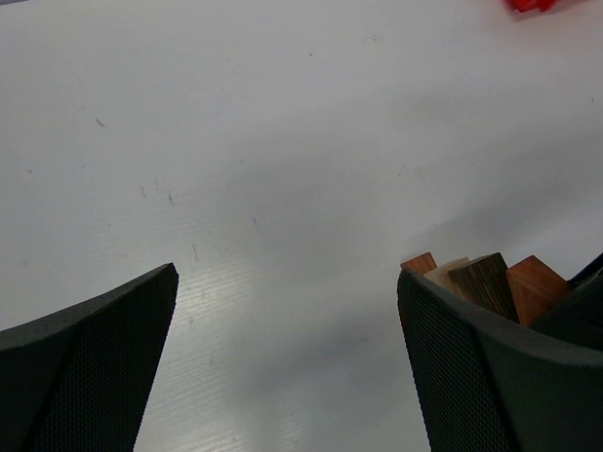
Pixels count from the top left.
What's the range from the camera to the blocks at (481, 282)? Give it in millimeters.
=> 269 mm
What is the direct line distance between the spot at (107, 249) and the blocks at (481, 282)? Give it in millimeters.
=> 324 mm
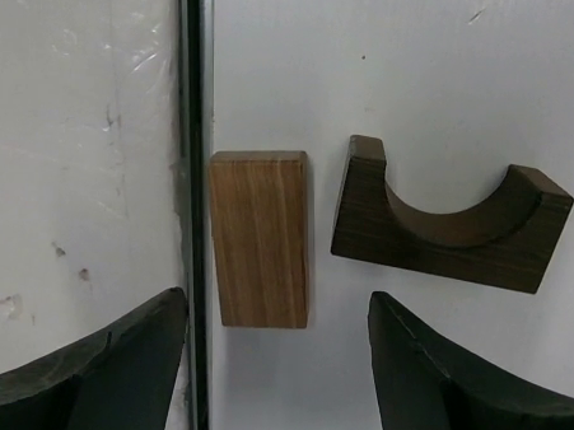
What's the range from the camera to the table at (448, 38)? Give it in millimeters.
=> 146 mm
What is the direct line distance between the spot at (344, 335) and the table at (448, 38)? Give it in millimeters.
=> 106 mm
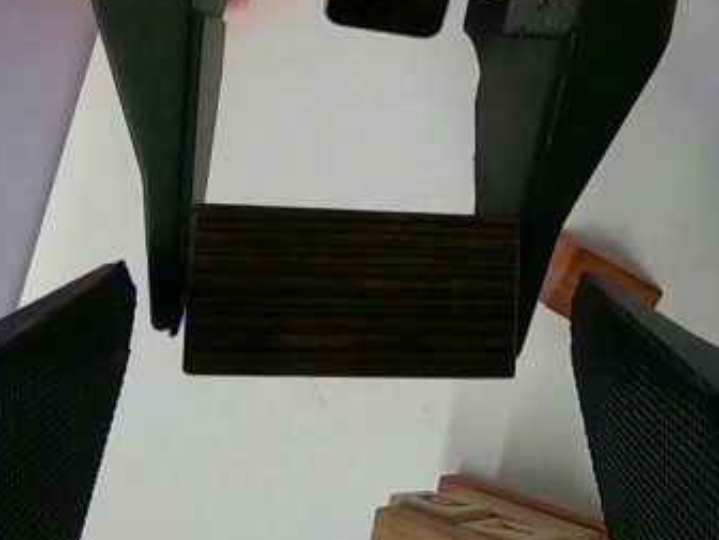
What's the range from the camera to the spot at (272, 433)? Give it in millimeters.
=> 477 mm
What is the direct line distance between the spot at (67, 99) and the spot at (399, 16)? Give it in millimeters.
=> 443 mm
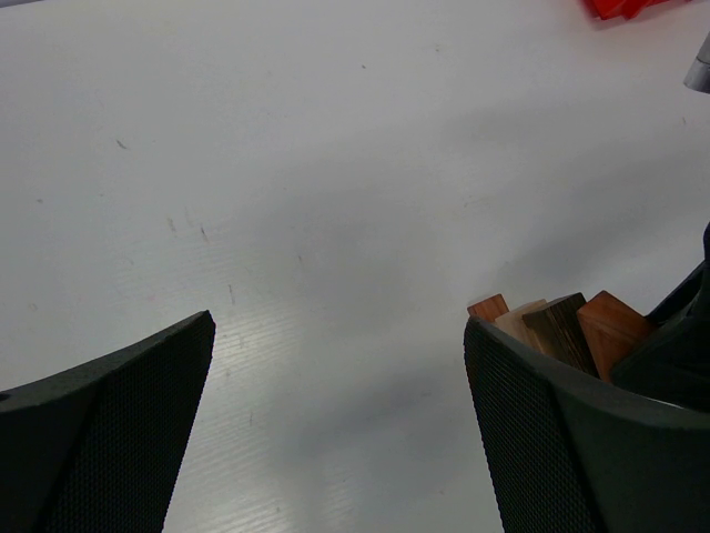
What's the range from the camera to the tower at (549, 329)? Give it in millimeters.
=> 272 mm
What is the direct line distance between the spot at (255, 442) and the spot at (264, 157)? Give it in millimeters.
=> 245 mm
